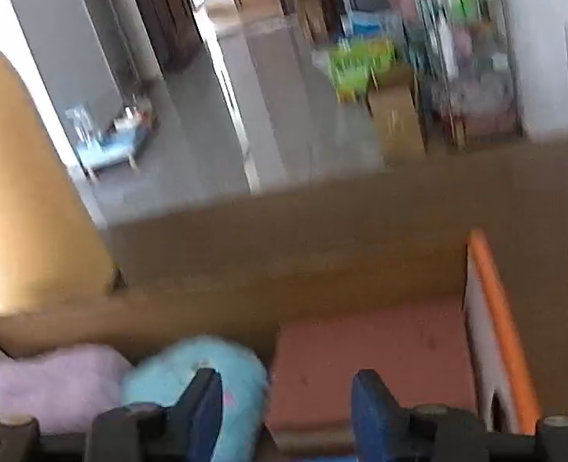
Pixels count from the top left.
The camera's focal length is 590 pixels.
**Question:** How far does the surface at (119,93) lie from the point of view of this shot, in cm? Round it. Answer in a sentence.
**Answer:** The range from the camera to the surface at (119,93) is 340 cm.

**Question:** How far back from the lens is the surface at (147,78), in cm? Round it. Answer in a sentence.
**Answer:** The camera is separated from the surface at (147,78) by 388 cm.

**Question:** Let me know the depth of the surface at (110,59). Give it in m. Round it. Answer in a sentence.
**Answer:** The surface at (110,59) is at a depth of 3.38 m.

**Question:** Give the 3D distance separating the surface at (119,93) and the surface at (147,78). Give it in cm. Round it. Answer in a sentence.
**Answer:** The 3D distance between the surface at (119,93) and the surface at (147,78) comes to 53 cm.

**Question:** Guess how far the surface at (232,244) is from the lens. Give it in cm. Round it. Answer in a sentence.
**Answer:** From where the picture was taken, the surface at (232,244) is about 47 cm away.

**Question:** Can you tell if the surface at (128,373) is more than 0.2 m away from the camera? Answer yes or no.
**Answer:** Yes

